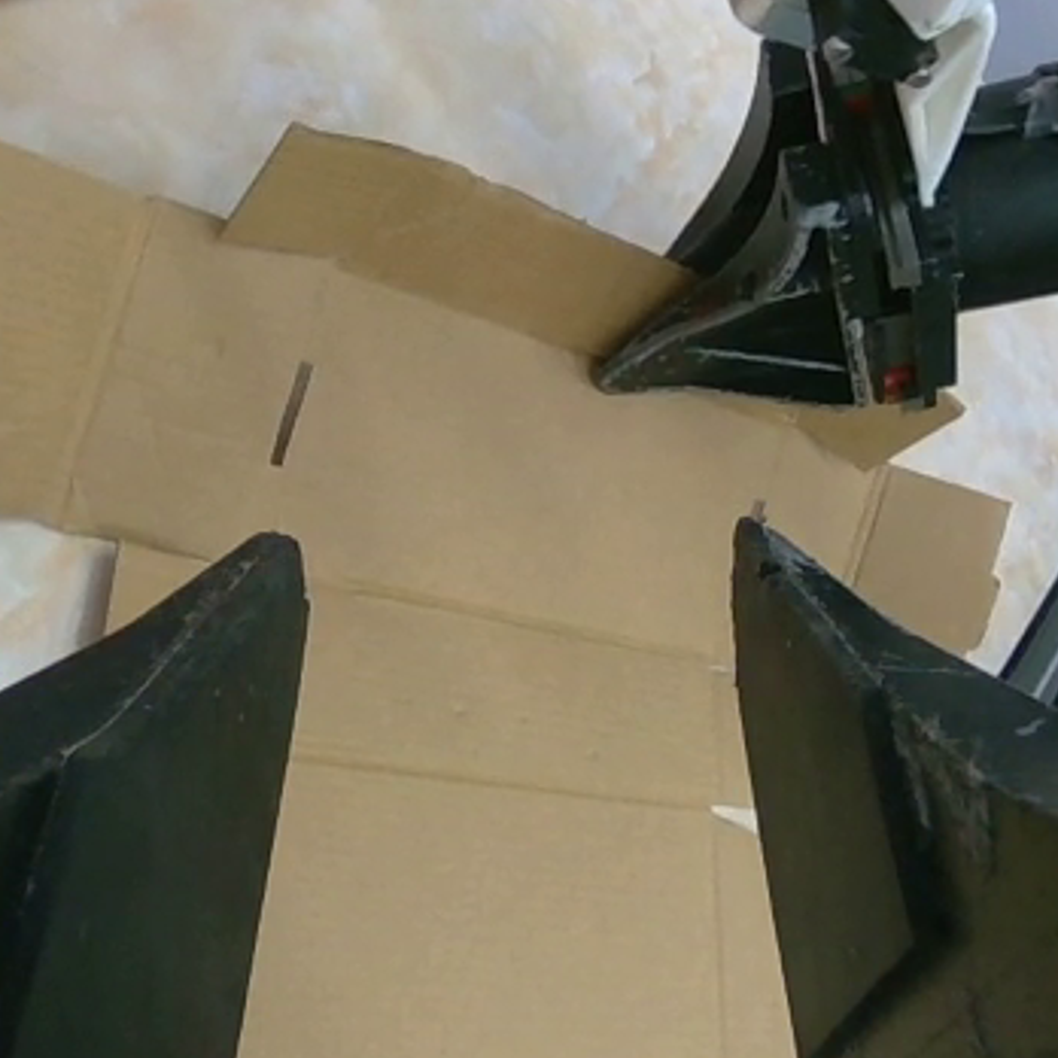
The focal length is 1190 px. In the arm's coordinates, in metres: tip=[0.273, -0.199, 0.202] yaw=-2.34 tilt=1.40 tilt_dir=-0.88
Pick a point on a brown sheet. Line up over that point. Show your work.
Brown sheet: pixel (430, 557)
Where the gripper would land: (94, 790)
Gap right in the image ≈ 0.087 m
Gap up in the image ≈ 0.077 m
Image right, in the arm's axes = (cos(yaw), sin(yaw)) = (cos(-2.34), sin(-2.34)) = (-0.696, -0.718)
Image up, in the arm's axes = (-sin(yaw), cos(yaw)) = (0.718, -0.696)
Move = gap right · image right + gap up · image up = 0.087 · (-0.696, -0.718) + 0.077 · (0.718, -0.696) = (-0.005, -0.116) m
Target = tip + move = (0.273, -0.199) + (-0.005, -0.116) = (0.268, -0.315) m
Length of the move = √((-0.005)² + (-0.116)²) = 0.116 m
Lined up before the move (within 0.02 m)? 0.116 ≥ 0.02, so no
